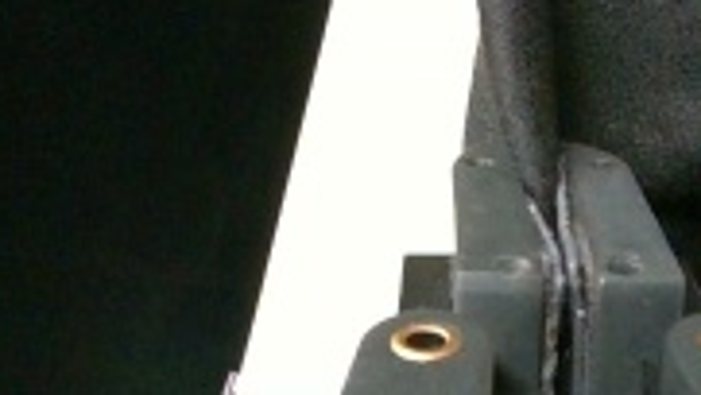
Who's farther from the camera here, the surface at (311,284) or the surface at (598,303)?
the surface at (311,284)

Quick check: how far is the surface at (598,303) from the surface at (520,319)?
approximately 0.8 cm

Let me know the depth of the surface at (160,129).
approximately 134.9 cm

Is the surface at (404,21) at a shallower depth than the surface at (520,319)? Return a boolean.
false

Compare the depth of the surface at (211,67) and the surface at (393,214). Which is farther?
the surface at (211,67)

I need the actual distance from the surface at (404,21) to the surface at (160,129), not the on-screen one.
approximately 81.4 cm

